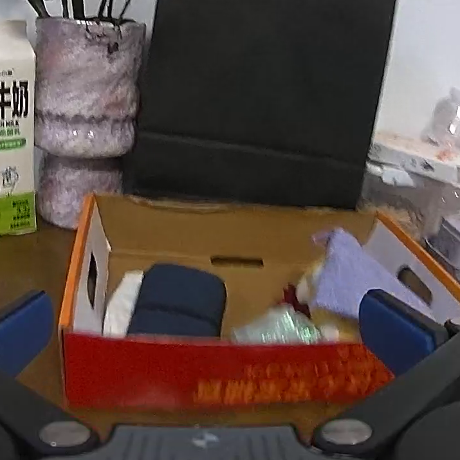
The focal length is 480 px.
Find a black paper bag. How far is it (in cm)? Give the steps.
Pixel: (261, 87)
Edge pixels: (144, 65), (377, 111)
Span in pixels = sqrt((377 - 144)^2 + (111 - 65)^2) = 237 px
Actual span: about 25.2 cm
Distance = focal length * actual span / span in pixels = 480 * 25.2 / 237 = 51.0 cm
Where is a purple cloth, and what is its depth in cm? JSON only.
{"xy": [345, 273], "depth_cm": 35.0}
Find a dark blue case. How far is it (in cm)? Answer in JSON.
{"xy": [177, 299], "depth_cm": 37.5}
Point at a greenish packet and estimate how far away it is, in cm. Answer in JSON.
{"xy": [276, 329], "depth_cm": 32.3}
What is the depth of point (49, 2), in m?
0.482
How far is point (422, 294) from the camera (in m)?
0.420
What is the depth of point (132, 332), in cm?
34.0
